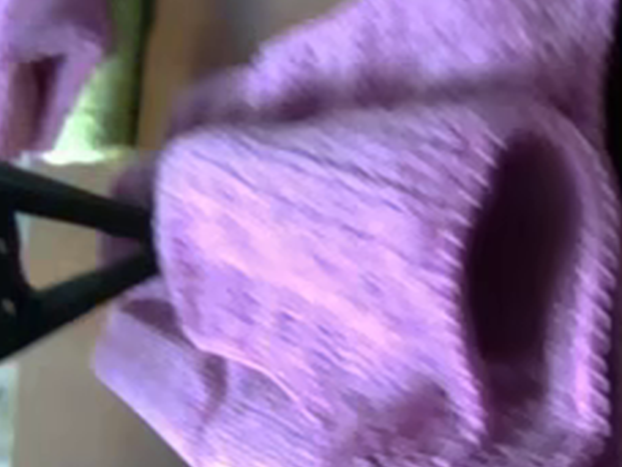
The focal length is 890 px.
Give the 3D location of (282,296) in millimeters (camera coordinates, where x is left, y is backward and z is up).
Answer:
(5, -191, -14)

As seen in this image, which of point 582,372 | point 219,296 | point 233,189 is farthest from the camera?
point 219,296

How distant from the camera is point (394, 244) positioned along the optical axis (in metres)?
0.137

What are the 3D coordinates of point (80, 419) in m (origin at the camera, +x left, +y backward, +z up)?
(0.143, -0.576, -0.118)

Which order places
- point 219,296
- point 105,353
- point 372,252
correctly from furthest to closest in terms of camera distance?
point 105,353
point 219,296
point 372,252

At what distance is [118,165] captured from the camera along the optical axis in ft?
1.651

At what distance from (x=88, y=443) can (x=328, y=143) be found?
1.424 feet

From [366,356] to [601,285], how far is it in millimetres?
54

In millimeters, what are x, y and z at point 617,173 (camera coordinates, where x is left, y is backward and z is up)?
(-45, -127, 9)

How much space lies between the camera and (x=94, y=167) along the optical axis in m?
0.580

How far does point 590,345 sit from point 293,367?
89 mm

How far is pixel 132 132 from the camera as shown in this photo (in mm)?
477

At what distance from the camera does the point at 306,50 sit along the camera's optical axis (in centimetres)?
23.7

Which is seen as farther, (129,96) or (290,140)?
(129,96)

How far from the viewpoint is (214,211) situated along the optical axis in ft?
0.698

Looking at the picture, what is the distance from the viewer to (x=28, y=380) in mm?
886

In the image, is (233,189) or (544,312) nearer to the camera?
(544,312)

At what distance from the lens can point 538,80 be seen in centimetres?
14.2

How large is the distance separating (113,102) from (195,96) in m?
0.140

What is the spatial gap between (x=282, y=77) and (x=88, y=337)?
36.3cm

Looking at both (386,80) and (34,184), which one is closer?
(386,80)

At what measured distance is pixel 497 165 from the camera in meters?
0.123

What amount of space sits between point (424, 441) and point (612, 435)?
32mm
